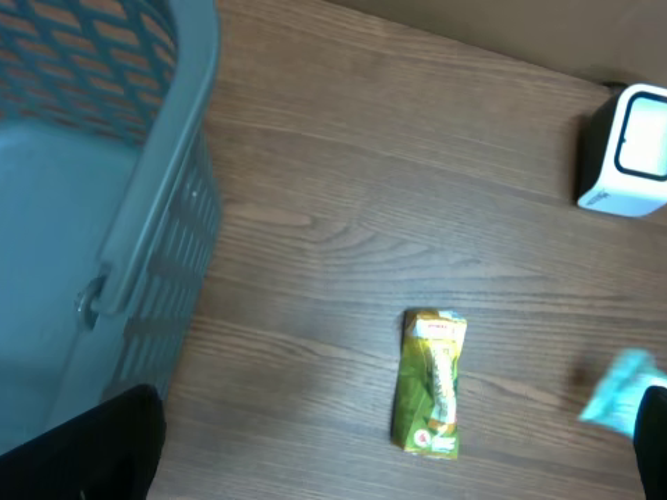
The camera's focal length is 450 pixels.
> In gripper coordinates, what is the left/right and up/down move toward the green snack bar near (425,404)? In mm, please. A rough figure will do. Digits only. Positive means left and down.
-32, 242
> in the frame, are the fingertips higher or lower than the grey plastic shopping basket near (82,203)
Lower.
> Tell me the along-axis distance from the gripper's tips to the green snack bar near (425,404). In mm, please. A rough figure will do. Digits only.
244
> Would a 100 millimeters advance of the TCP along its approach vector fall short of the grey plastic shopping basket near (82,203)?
Yes.
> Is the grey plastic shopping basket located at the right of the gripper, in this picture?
No.
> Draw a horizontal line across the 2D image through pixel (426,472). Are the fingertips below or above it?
Above.
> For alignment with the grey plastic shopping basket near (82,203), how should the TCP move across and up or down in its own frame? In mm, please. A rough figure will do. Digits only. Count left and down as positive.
293, 74
